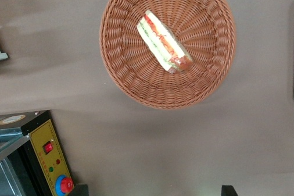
**how much do we translate the arm in the plane at right angles to the fingers to target the basket near (125, 78)
A. 10 centimetres left, then 8 centimetres down
B. 10 centimetres right, then 8 centimetres up
C. 10 centimetres left, then 8 centimetres up
D. 10 centimetres right, then 8 centimetres down**
C

**The distance from the gripper fingertips to the sandwich near (163, 42) is what?
A. 34 centimetres
B. 55 centimetres**
A

**From where this photo was taken, how far away is the basket near (125, 78)?
A. 53 centimetres
B. 36 centimetres**
A

